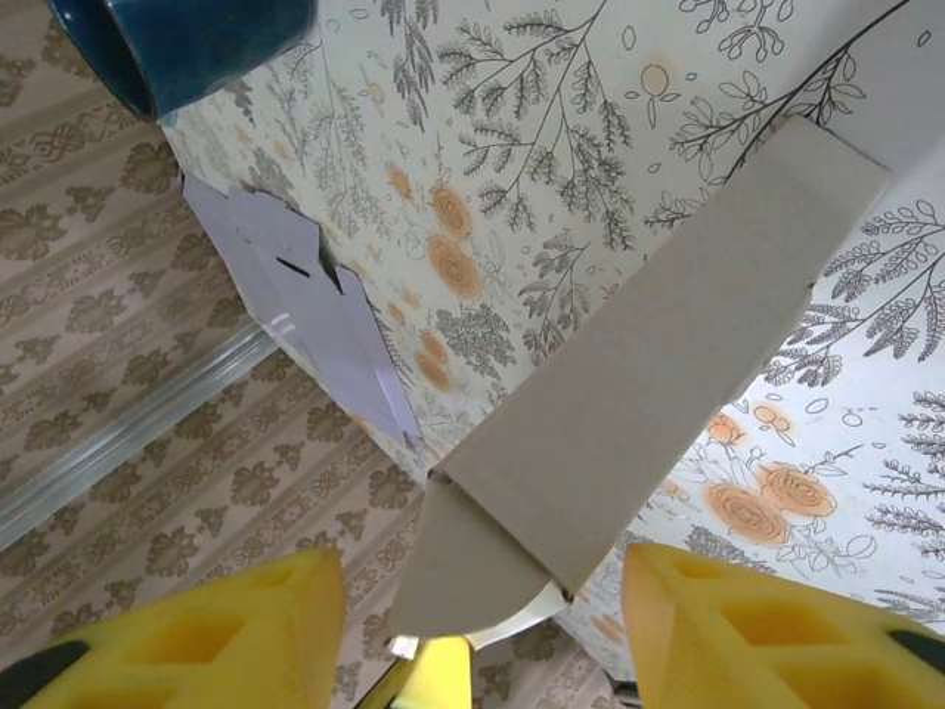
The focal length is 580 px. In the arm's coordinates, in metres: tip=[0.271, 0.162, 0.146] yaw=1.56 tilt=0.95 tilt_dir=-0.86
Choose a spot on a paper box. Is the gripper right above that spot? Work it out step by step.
Paper box: at (529, 502)
Where the gripper would land: (548, 507)
Offset right in the picture ≈ -0.003 m
Offset up in the picture ≈ 0.002 m
Picture right, in the arm's axes = (cos(yaw), sin(yaw)) = (cos(1.56), sin(1.56)) = (0.011, 1.000)
Picture up, in the arm's axes = (-sin(yaw), cos(yaw)) = (-1.000, 0.011)
Move = offset right · picture right + offset up · picture up = -0.003 · (0.011, 1.000) + 0.002 · (-1.000, 0.011) = (-0.002, -0.003) m
Goal = tip + move = (0.271, 0.162) + (-0.002, -0.003) = (0.269, 0.159) m
Distance to move = √((-0.002)² + (-0.003)²) = 0.004 m
Lined up (within 0.02 m)? 0.004 < 0.02, so yes
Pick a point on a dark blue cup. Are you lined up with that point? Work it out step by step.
Dark blue cup: at (163, 55)
Where the gripper would land: (548, 507)
Offset right in the picture ≈ -0.221 m
Offset up in the picture ≈ -0.021 m, after correcting for the viewing angle (in raw pixels, the point is above the landing spot)
Picture right, in the arm's axes = (cos(yaw), sin(yaw)) = (cos(1.56), sin(1.56)) = (0.011, 1.000)
Picture up, in the arm's axes = (-sin(yaw), cos(yaw)) = (-1.000, 0.011)
Move = offset right · picture right + offset up · picture up = -0.221 · (0.011, 1.000) + (-0.021) · (-1.000, 0.011) = (0.019, -0.221) m
Goal = tip + move = (0.271, 0.162) + (0.019, -0.221) = (0.290, -0.059) m
Distance to move = √(0.019² + (-0.221)²) = 0.222 m
Lined up (within 0.02 m)? 0.222 ≥ 0.02, so no
